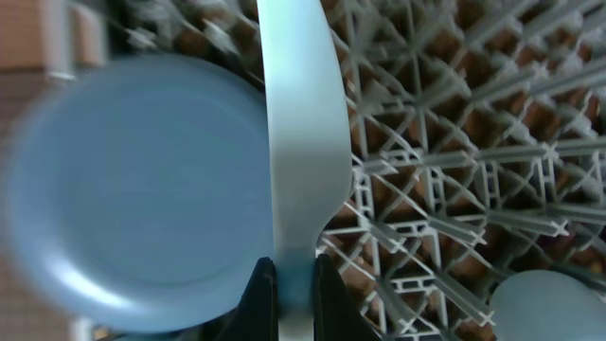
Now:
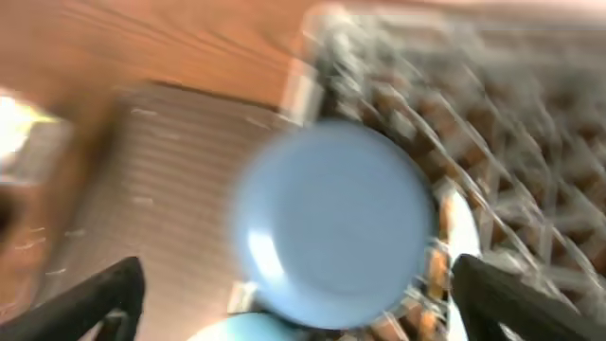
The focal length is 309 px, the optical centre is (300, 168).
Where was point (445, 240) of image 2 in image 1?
hidden
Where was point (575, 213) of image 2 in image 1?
[447, 90]
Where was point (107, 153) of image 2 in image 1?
out of view
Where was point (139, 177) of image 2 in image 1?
out of view
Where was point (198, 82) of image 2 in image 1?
out of view
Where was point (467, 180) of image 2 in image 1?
hidden
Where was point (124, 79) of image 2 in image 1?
out of view
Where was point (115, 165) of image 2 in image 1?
out of view
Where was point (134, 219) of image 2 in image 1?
out of view
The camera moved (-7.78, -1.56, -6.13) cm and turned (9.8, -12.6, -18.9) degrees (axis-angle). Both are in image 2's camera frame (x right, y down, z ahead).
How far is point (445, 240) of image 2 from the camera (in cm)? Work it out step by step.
Match in image 1: hidden, so can't triangulate
Estimated depth: about 32.7 cm
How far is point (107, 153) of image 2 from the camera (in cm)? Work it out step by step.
Match in image 1: out of view, so can't triangulate
Estimated depth: about 45.7 cm
